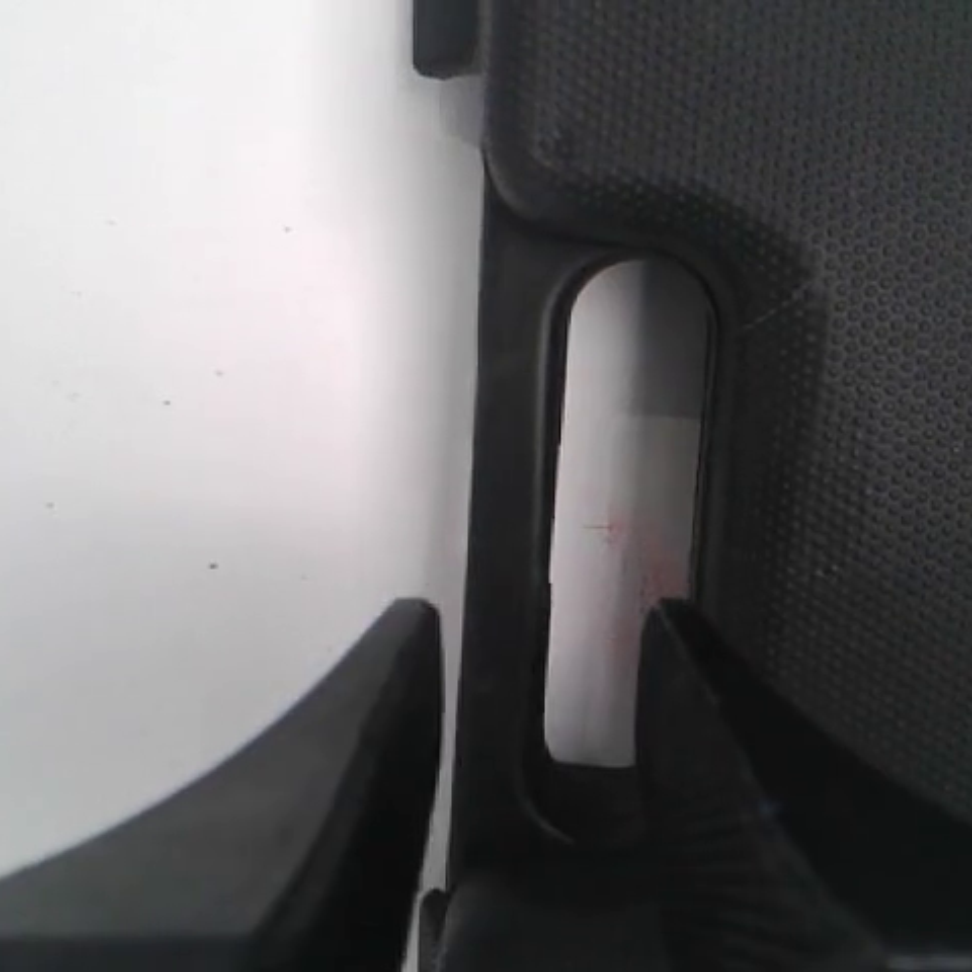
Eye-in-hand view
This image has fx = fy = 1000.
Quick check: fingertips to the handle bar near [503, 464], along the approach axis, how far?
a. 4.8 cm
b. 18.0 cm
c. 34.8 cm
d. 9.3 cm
a.

